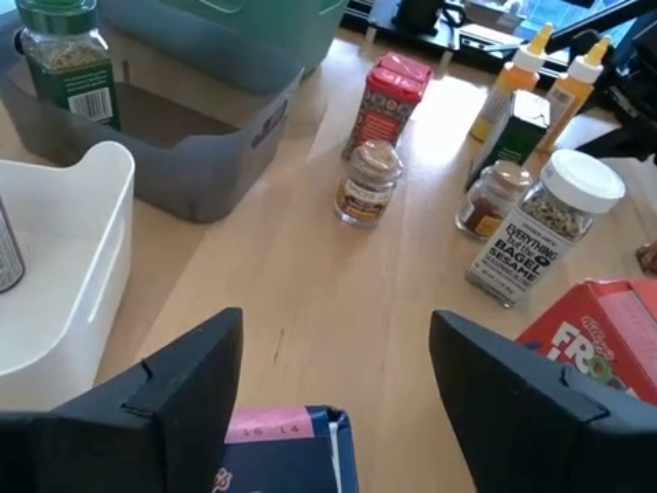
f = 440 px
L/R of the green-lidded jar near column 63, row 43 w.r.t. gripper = left
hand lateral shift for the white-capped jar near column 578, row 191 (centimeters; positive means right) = 15.1
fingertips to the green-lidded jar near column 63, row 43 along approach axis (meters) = 0.204
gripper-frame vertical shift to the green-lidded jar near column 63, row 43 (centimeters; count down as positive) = -8.4
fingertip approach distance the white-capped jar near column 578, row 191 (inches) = 5.9
